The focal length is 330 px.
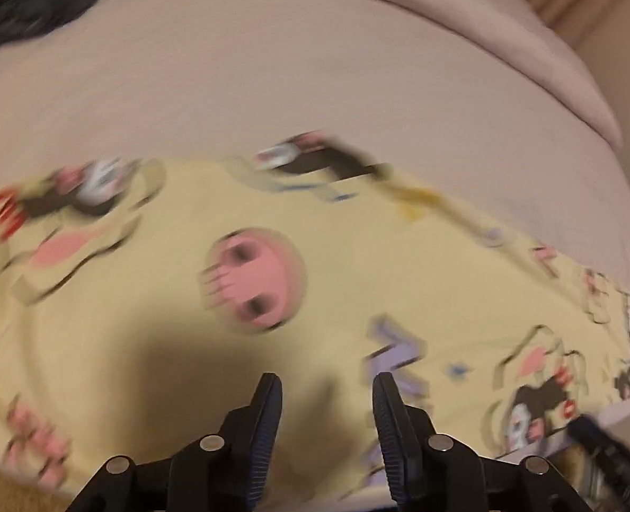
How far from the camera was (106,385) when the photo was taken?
5.14 inches

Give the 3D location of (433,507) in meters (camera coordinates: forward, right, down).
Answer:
(0.059, 0.029, 0.061)

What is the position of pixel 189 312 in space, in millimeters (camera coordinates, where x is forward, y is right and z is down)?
(158, -65, 28)

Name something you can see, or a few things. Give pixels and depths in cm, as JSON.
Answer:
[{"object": "yellow cartoon-print pants", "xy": [186, 316], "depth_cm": 15.7}, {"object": "pink bed", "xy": [282, 83], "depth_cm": 25.6}]

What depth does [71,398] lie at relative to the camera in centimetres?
12.0

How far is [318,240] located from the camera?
19.2 cm

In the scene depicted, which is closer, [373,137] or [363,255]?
[363,255]

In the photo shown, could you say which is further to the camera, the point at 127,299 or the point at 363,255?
the point at 363,255

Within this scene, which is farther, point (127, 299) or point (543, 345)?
point (543, 345)

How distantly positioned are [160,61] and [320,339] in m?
0.28

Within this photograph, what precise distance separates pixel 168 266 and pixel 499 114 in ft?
1.38

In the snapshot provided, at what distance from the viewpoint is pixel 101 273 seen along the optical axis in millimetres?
154

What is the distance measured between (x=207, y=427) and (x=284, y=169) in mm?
163

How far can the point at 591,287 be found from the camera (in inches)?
10.84

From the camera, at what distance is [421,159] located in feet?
0.86

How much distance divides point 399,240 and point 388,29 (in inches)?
13.73

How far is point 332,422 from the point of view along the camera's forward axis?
15.4cm

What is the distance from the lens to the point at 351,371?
0.552 ft
